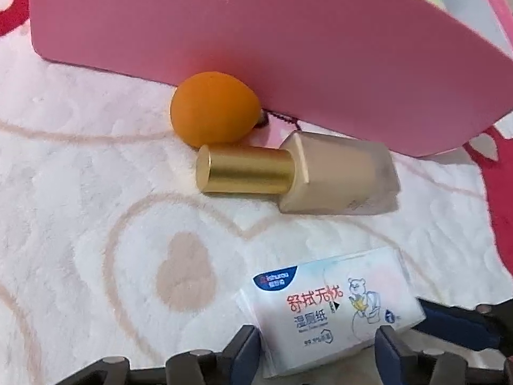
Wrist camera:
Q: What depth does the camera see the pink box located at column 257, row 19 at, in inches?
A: Approximately 6.3 inches.
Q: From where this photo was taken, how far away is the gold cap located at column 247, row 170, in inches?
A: Approximately 7.2 inches.
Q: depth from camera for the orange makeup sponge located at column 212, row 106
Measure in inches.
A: Approximately 6.8 inches.
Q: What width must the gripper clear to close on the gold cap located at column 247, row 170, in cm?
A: Approximately 2.3 centimetres.
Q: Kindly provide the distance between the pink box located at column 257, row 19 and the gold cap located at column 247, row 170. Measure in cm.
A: Approximately 7.2 centimetres.
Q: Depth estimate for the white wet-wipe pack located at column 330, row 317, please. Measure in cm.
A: Approximately 16.4 centimetres.
